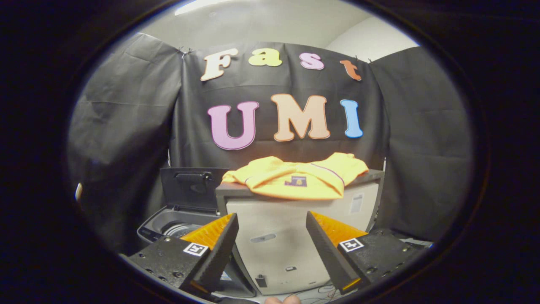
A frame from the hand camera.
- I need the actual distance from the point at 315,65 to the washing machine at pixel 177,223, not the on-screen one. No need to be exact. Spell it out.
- Fifty-three inches.
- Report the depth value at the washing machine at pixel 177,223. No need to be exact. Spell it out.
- Seventeen inches.
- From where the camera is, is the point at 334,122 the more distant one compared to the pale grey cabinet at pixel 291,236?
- Yes.
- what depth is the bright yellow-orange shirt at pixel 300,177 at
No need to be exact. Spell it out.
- Ten inches.
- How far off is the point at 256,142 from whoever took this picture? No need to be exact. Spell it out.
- Twenty-nine inches.
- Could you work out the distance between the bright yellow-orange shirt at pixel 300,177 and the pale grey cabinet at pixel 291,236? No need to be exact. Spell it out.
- Six inches.
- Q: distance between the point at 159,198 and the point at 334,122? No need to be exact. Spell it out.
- Forty-four inches.
